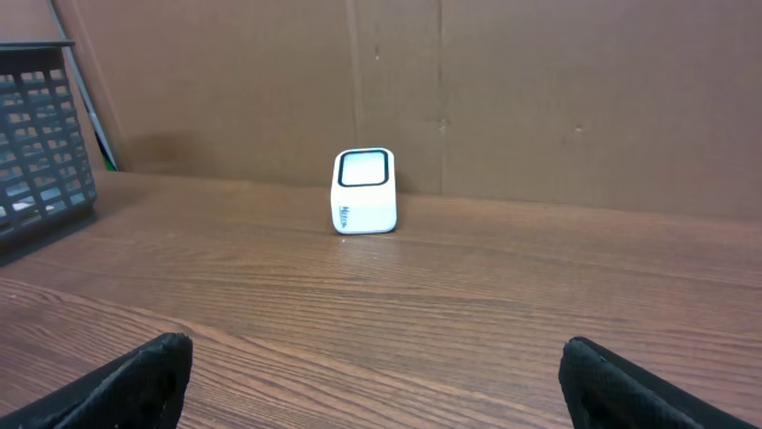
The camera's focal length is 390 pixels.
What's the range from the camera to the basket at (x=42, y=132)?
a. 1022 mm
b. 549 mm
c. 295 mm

b. 549 mm

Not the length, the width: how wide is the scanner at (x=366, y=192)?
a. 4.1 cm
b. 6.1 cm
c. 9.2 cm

c. 9.2 cm

